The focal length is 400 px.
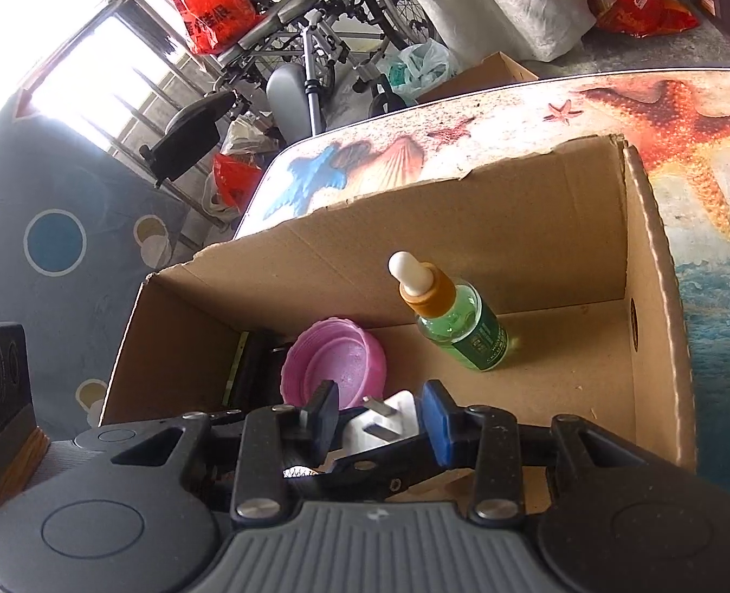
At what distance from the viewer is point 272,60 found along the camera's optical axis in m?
1.434

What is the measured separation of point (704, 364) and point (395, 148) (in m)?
0.317

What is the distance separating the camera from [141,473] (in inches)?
2.45

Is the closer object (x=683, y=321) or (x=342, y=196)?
(x=683, y=321)

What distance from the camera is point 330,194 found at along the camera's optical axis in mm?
389

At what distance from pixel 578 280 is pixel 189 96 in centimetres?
180.1

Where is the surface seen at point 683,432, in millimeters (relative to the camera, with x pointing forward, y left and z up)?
(69, -74, -32)

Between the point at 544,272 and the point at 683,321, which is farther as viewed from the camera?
the point at 544,272

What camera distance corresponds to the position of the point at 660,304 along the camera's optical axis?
0.293 ft

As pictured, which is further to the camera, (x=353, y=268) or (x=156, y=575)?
(x=353, y=268)

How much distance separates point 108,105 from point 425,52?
3.888 feet

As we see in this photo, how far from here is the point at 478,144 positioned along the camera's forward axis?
314 millimetres

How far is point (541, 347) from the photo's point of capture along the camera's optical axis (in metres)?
0.212

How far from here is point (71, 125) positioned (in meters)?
1.056

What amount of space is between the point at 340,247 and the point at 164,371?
0.614ft

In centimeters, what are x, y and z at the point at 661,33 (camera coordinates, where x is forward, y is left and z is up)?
(77.3, -88.5, 80.0)

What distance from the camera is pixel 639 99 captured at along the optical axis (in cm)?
23.9

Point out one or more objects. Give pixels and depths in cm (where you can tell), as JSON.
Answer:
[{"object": "sea-print table", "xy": [698, 143], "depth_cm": 19.7}, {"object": "adapter", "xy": [389, 425]}]
